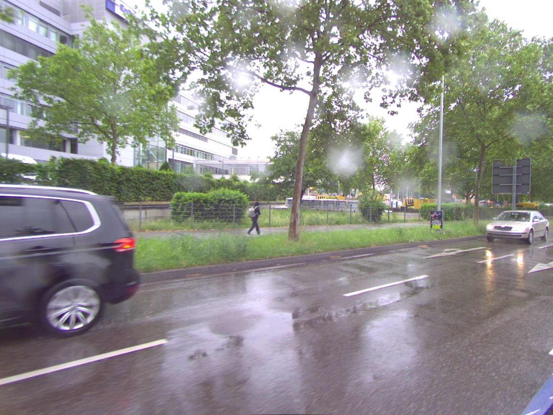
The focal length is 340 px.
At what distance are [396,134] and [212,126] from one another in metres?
38.8

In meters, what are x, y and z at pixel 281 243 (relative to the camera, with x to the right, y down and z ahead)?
(0.16, 1.10, 10.88)

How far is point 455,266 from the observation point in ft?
27.9

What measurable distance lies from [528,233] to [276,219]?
1333 centimetres

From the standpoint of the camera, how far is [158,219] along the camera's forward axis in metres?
18.9

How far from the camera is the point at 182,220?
735 inches

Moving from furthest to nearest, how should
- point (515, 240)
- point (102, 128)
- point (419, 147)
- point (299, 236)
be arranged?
point (102, 128) > point (419, 147) > point (515, 240) > point (299, 236)

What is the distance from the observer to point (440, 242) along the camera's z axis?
14.0 m

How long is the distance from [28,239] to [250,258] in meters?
5.15

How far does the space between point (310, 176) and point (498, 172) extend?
15.1 m

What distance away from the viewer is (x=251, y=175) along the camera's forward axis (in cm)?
3371

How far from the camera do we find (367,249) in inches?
440

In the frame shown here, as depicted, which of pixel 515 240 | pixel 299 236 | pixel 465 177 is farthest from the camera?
pixel 465 177

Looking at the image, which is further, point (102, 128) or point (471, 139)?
point (102, 128)

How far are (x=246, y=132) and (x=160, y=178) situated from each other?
34.0 feet

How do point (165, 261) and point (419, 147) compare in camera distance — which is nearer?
point (165, 261)

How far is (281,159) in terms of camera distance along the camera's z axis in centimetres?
3123

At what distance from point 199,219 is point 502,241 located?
14.8 m

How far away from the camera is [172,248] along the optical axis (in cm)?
852

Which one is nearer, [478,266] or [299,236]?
[478,266]

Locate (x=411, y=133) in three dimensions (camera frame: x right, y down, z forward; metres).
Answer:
(8.68, -4.59, 21.73)

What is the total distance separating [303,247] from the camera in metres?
9.94

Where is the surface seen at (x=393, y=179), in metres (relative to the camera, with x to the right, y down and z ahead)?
(17.39, -4.03, 50.30)
